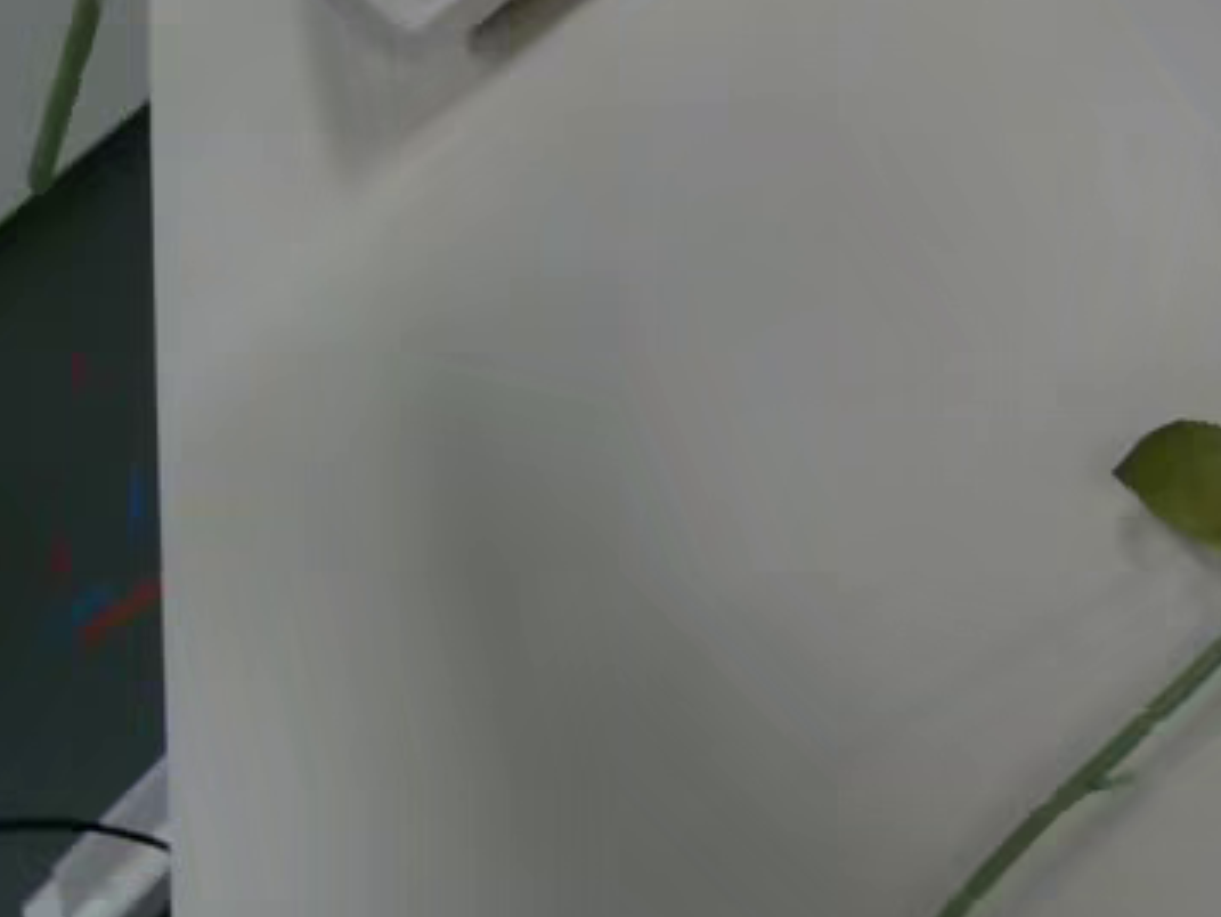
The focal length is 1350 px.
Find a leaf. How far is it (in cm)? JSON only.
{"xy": [1191, 477], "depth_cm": 36.8}
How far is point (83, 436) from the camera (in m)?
2.145
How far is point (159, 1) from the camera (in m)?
0.976
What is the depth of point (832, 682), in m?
0.415
